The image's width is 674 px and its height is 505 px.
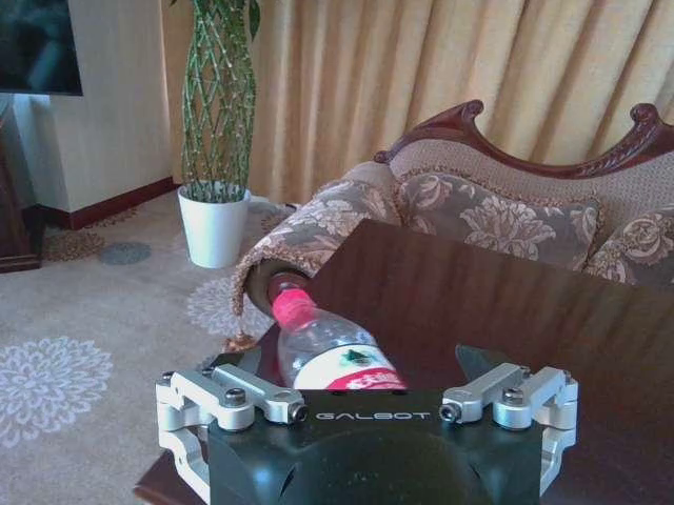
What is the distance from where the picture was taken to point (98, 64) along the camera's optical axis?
2.053 meters

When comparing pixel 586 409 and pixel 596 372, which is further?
pixel 596 372

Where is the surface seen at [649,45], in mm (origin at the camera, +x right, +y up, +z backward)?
(1305, 894, -1736)

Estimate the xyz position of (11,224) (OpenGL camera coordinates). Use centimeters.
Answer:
(-134.7, 13.8, -169.0)

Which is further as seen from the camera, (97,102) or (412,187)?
(97,102)

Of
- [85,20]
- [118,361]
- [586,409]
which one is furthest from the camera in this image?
[85,20]

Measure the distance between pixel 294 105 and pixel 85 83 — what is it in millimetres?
1036

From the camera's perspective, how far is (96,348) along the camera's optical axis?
1.437m

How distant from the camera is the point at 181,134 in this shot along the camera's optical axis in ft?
8.544

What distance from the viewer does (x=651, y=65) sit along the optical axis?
174.9cm

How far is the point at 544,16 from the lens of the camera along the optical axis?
183.7cm

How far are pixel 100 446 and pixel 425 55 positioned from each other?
2.073 m

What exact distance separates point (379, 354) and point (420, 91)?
2093 millimetres

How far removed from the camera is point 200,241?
1.936 metres

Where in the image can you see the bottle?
(321,348)

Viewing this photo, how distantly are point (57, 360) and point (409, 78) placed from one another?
1933 millimetres

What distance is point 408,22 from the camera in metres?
1.990

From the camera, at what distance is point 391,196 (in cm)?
149.8
